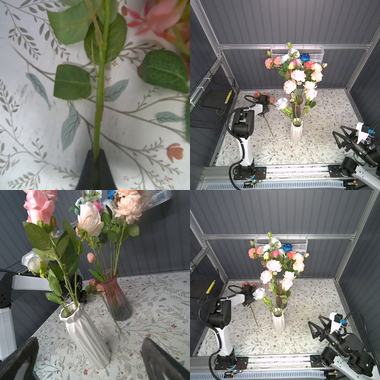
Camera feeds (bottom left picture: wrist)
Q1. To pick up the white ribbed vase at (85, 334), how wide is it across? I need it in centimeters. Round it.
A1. 8

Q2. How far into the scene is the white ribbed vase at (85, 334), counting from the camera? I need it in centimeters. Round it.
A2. 31

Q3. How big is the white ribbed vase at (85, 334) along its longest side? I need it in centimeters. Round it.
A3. 25

